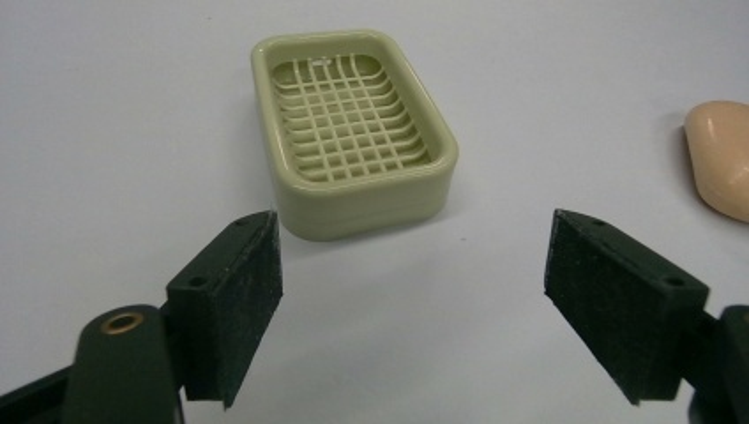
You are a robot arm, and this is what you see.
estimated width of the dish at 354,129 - 8.4 cm.
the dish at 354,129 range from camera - 20.4 cm.
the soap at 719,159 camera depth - 20.7 cm.
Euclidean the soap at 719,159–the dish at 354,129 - 19.9 cm.
